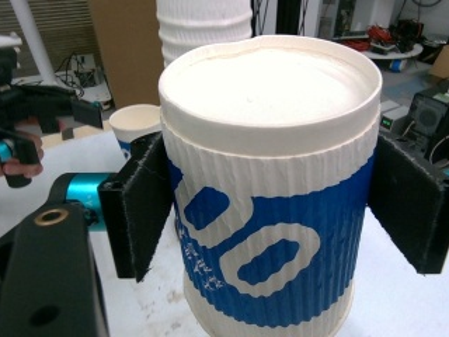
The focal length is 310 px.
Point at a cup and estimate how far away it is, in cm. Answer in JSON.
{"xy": [270, 97], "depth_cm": 7.5}
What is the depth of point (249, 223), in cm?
7.4
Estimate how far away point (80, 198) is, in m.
0.08
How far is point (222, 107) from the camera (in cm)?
7.2
